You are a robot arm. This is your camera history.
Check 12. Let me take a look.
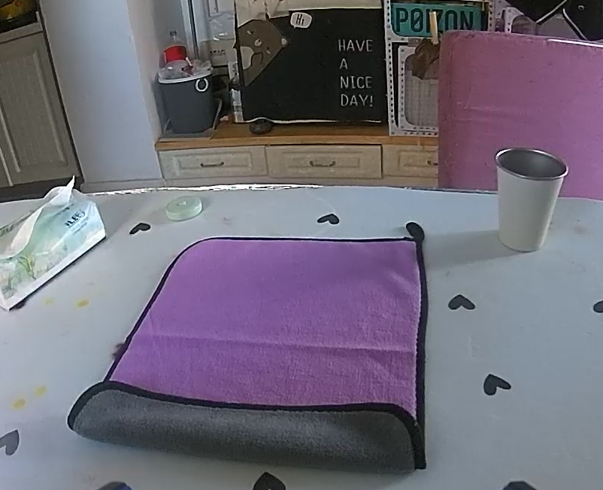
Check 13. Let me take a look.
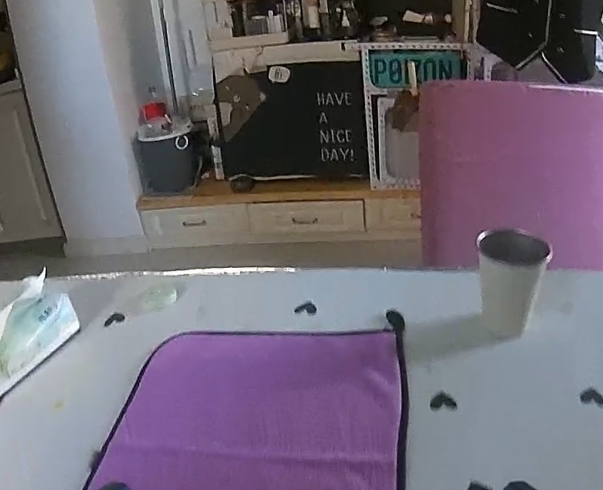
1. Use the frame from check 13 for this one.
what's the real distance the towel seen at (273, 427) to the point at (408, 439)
12.8 centimetres
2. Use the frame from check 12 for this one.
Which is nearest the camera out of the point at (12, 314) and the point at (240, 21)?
The point at (12, 314)
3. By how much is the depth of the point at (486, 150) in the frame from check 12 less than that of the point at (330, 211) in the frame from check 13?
39.5 centimetres
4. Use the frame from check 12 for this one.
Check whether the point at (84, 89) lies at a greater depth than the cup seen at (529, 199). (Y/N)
Y
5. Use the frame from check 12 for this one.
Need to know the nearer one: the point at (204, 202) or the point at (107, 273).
The point at (107, 273)
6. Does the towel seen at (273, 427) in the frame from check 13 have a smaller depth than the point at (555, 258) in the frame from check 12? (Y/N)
Y
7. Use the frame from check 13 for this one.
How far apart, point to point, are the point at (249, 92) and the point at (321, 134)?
33.5 centimetres
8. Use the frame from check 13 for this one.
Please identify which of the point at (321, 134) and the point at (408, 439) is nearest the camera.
The point at (408, 439)
